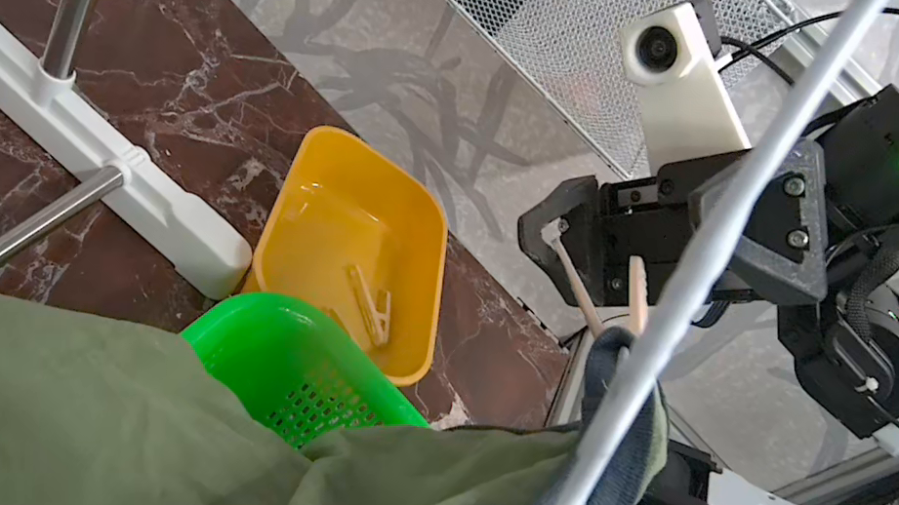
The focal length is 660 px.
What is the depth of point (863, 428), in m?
0.371
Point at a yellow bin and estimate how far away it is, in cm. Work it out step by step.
Location: (353, 215)
Edges: (278, 200), (439, 300)
Size in the image = sqrt((439 - 278)^2 + (300 - 200)^2) = 190 px
Actual size ≈ 17.8 cm
Depth = focal length * actual size / size in the image = 660 * 17.8 / 190 = 61.8 cm
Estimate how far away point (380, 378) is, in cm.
43.7
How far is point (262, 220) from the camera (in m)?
0.606
